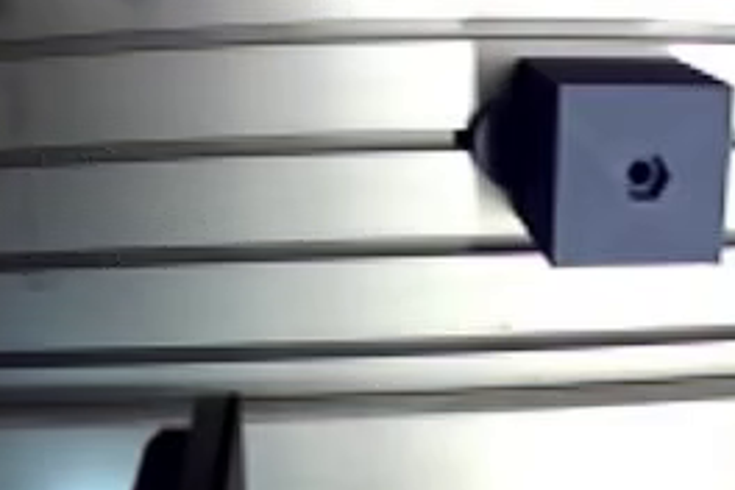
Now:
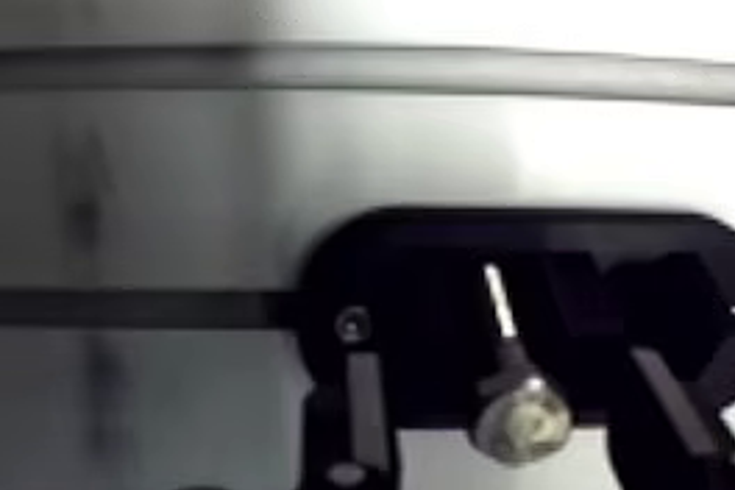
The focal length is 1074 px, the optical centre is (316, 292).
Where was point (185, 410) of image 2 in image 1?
out of view
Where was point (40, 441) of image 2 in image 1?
out of view
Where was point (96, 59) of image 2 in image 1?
out of view
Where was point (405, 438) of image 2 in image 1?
out of view
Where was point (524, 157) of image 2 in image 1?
out of view
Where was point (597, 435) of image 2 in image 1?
out of view
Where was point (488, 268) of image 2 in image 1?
out of view
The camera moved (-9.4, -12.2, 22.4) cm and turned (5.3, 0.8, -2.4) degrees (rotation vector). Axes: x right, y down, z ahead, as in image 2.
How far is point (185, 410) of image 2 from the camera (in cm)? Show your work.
In image 1: out of view, so can't triangulate
Depth: about 22.6 cm
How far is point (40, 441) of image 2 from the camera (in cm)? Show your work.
In image 1: out of view, so can't triangulate
Depth: about 22.7 cm
